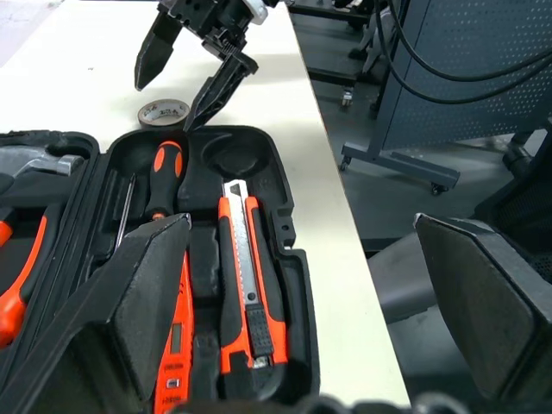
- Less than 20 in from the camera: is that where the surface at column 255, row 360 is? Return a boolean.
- True
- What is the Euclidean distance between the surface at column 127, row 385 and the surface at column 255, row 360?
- Somewhere around 5.0 in.
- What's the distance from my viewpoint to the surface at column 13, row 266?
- It's roughly 8.4 in from the lens.
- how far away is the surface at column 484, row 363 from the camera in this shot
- 2.8 in.
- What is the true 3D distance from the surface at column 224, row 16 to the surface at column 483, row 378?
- The distance is about 11.3 in.
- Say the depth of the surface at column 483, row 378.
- It's about 2.8 in away.
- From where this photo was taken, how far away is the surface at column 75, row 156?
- 11.0 in from the camera.
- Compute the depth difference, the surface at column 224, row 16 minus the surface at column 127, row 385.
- Around 8.1 in deeper.
